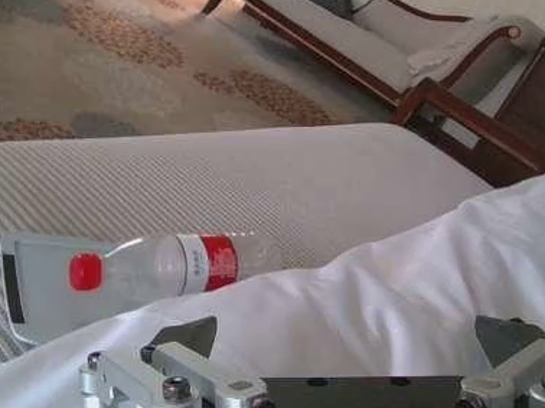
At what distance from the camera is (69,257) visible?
0.54m

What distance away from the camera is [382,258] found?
1.766 ft

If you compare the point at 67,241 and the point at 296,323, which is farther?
the point at 67,241

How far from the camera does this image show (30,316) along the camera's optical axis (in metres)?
0.46

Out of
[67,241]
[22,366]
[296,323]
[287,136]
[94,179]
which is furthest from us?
[287,136]

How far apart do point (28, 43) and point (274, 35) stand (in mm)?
2237

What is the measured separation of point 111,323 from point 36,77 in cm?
177.2

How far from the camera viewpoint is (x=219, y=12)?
151.69 inches

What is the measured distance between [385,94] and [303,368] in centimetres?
288.9

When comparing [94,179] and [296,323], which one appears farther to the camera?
[94,179]

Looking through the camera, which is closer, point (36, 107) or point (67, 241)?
point (67, 241)

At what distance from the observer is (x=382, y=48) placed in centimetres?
315.3

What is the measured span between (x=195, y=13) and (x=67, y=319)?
3295mm

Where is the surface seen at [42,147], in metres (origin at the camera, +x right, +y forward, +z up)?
(-0.275, 0.707, 0.068)

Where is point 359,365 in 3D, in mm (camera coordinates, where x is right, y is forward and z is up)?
(48, 307, -88)

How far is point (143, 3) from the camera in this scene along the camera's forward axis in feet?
10.36

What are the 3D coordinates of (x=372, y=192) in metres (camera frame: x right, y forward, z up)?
(0.190, 1.065, 0.022)

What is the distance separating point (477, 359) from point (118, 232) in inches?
15.45

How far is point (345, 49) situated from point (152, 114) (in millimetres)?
1488

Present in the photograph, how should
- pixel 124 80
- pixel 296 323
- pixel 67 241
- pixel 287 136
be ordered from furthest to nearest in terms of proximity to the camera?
1. pixel 124 80
2. pixel 287 136
3. pixel 67 241
4. pixel 296 323

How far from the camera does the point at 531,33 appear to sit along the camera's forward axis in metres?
2.68

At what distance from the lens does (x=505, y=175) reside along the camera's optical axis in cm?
293.0

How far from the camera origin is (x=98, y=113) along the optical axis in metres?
1.85
